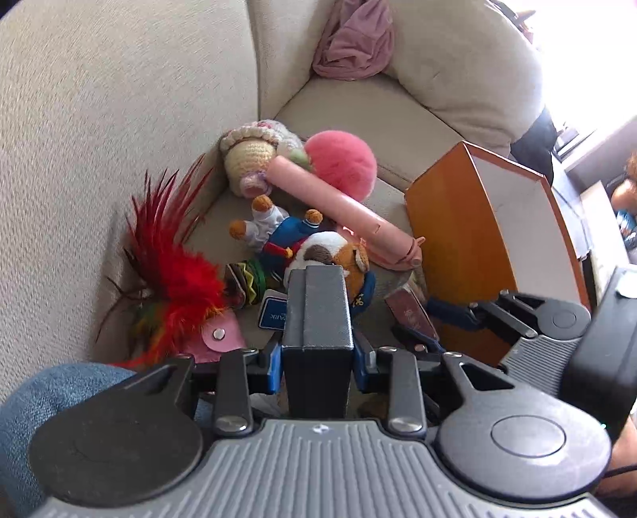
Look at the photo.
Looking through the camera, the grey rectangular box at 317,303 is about 0.128 metres away.
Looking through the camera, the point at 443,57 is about 0.404 metres away.
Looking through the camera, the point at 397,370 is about 0.086 metres away.
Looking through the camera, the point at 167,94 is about 0.165 metres away.
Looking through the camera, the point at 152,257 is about 0.186 metres away.
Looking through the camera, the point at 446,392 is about 0.079 metres away.
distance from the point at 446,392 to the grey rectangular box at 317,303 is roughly 0.067 metres
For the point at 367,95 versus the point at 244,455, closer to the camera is the point at 244,455.
